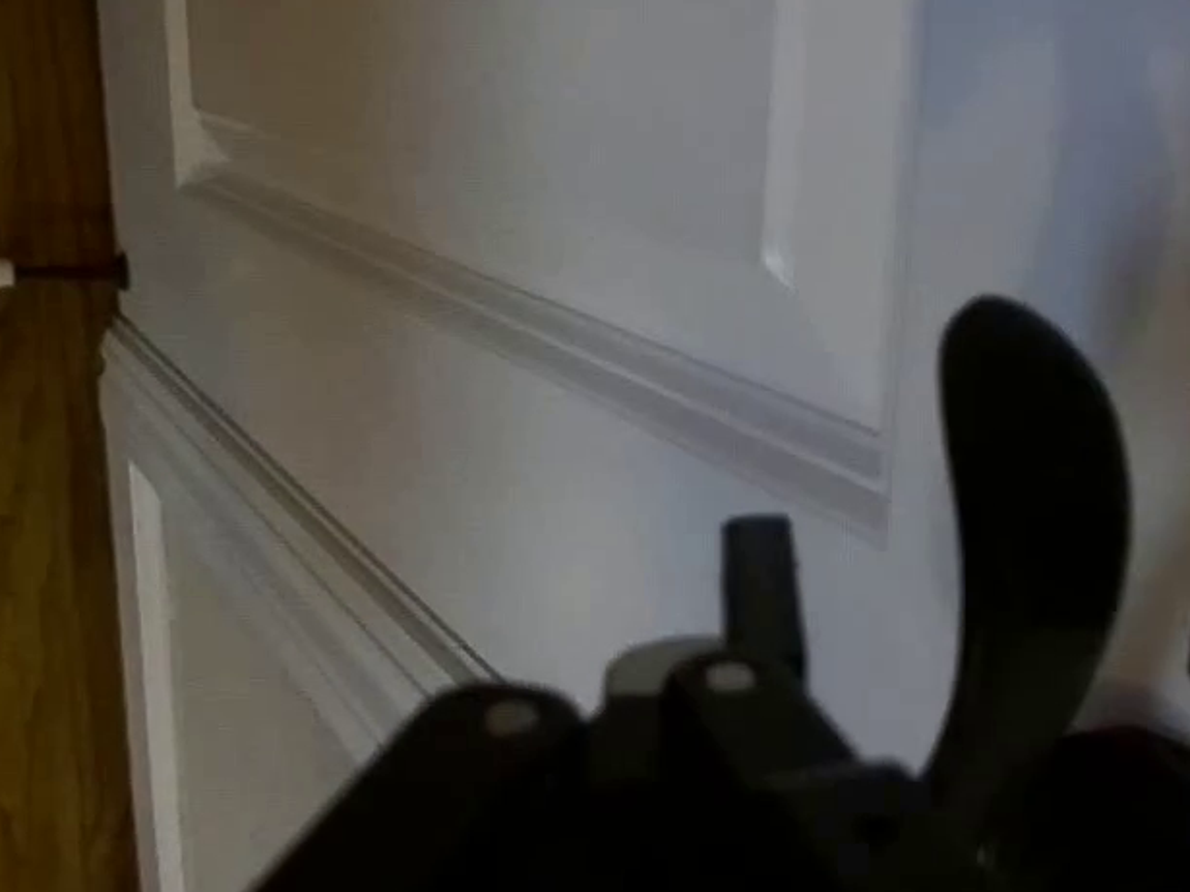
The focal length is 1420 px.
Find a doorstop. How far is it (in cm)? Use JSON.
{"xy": [57, 273], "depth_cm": 106.2}
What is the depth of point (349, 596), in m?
0.59
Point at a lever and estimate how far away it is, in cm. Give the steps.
Position in the image: (1034, 505)
Endpoints: (961, 568), (1127, 575)
Size in pixels = √((1127 − 961)² + (575 − 568)²) = 166 px
True size ≈ 2.1 cm
Depth = focal length × true size ÷ size in pixels = 1420 × 2.1 ÷ 166 = 18.0 cm
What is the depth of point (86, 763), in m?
1.18
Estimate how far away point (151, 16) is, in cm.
88.3
